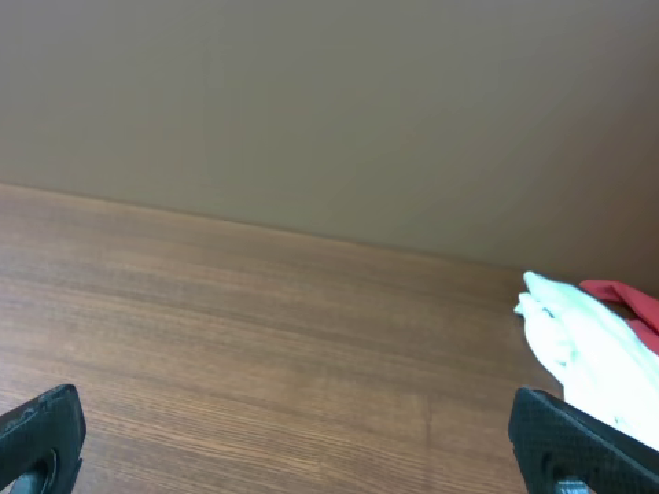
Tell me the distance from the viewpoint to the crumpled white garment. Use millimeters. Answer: approximately 399mm
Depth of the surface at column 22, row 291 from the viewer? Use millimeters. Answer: approximately 419mm
